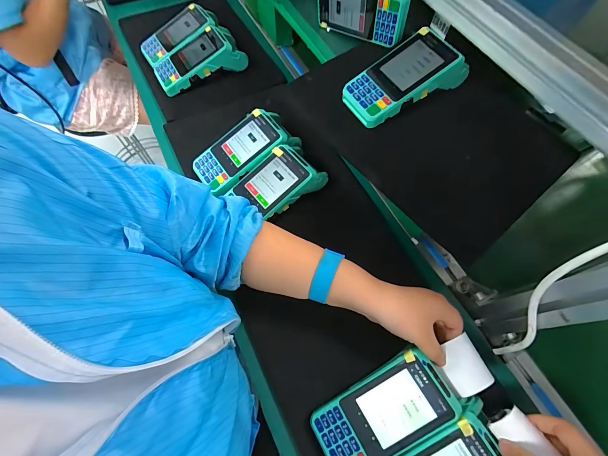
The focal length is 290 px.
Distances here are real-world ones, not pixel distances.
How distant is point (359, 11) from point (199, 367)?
52.2 cm

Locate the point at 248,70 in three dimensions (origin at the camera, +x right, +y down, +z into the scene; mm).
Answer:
(-115, -326, 601)

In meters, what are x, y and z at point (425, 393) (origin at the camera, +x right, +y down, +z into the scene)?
(0.128, 0.175, 0.306)

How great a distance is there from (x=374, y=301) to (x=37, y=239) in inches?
11.00

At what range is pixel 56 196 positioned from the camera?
180 millimetres

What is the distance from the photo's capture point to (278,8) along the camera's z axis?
0.535m

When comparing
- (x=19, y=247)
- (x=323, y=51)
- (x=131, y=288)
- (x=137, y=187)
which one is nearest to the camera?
(x=19, y=247)

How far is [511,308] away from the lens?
1.081 ft

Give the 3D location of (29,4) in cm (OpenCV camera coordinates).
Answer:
(-55.3, -44.9, 58.2)

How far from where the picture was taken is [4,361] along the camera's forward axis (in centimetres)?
11.9

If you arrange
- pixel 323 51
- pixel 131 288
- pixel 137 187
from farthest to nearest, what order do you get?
pixel 323 51
pixel 137 187
pixel 131 288

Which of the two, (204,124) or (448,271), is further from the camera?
(204,124)

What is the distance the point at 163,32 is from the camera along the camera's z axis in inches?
22.79

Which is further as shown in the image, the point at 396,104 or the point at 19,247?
the point at 396,104

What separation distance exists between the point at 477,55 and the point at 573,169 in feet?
1.144

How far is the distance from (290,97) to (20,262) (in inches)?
16.02

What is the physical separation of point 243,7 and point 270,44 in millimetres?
158

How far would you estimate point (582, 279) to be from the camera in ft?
0.789

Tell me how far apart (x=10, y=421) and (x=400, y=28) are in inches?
22.68

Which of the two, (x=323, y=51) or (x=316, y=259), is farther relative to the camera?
(x=323, y=51)

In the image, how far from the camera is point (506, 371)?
1.211 feet

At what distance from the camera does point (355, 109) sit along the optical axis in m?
0.398

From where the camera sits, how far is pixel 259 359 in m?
0.367
